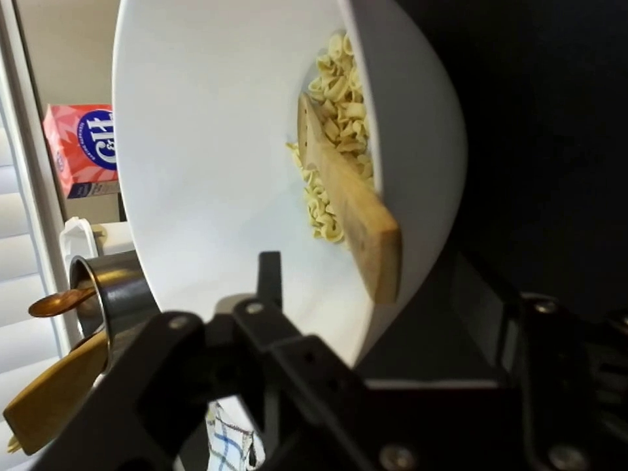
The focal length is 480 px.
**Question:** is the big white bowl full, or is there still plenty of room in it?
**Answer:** it's mostly empty, with just a small amount of food in it.

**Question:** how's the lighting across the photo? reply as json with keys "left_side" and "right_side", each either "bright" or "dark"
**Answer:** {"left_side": "bright", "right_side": "dark"}

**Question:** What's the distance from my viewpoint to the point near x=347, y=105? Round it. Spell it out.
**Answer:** thirty-eight centimetres

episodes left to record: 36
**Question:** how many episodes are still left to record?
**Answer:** there are 36 episodes left to record.

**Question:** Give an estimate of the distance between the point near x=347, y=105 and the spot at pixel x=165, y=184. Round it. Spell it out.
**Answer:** sixteen centimetres

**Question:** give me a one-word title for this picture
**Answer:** cooking

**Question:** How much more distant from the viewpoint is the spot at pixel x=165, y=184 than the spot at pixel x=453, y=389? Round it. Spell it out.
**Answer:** twenty-nine centimetres

